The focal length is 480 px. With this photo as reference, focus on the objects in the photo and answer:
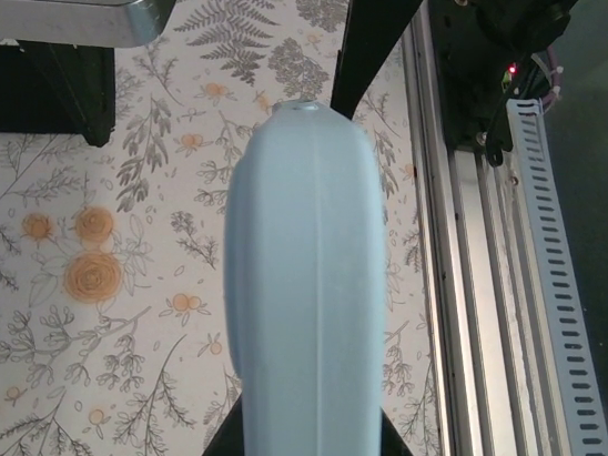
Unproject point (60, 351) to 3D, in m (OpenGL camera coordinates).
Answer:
(-0.165, -0.083, -0.320)

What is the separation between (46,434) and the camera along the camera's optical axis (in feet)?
0.985

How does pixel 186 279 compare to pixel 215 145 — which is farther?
pixel 215 145

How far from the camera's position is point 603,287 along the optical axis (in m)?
0.451

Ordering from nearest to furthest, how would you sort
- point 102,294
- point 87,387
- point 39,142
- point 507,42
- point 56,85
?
point 56,85, point 87,387, point 102,294, point 39,142, point 507,42

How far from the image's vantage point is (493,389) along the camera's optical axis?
0.387 meters

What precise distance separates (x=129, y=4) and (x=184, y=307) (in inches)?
11.32

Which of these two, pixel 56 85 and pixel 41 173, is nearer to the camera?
pixel 56 85

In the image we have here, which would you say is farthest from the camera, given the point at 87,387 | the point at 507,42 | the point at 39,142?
the point at 507,42

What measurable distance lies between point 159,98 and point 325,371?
1.320ft

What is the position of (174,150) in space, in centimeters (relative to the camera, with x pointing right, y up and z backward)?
(-10.7, 6.4, -39.7)

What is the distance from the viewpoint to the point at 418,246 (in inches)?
16.64

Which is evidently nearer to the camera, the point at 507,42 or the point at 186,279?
the point at 186,279

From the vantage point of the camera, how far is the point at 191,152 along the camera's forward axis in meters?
0.399

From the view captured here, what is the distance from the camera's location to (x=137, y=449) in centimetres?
31.0

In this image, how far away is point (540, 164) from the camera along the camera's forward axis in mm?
490

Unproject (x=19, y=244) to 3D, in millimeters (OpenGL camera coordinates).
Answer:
(-203, -12, -338)

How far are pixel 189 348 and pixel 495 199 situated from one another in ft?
1.022

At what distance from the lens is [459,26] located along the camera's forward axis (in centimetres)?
51.4

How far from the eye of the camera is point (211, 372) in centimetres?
34.0

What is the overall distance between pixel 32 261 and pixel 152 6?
0.302 meters

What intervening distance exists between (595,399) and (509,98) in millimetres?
292

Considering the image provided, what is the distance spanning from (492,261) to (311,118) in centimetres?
41.4
